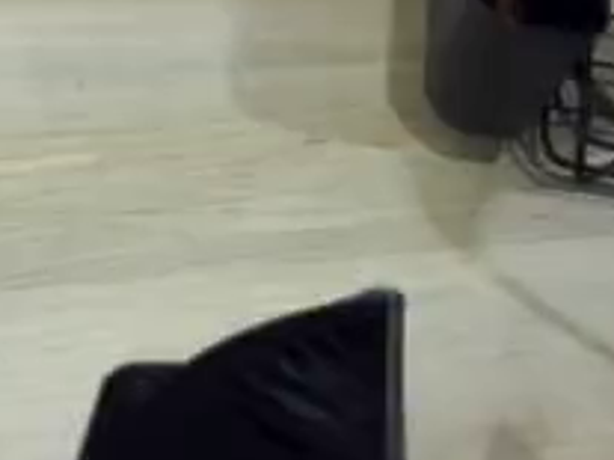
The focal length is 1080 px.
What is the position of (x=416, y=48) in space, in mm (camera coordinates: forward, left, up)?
(508, -52, 85)

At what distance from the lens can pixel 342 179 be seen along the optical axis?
0.48 meters

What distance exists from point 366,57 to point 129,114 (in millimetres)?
111

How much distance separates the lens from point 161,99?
475 mm

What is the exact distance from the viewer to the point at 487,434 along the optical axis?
45.0cm

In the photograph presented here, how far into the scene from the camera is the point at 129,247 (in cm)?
45.0

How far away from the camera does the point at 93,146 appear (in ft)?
1.52

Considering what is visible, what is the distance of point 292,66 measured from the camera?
0.49m

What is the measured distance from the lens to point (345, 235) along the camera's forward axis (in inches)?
18.45

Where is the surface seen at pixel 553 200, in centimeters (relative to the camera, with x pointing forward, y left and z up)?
(49.3, -11.5, 1.4)

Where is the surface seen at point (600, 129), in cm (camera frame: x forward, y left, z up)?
(50.8, -14.1, 4.8)

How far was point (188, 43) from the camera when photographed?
1.598 ft

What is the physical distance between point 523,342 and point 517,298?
2.0 centimetres

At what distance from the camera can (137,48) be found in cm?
48.1

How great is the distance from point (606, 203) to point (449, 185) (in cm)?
7.8
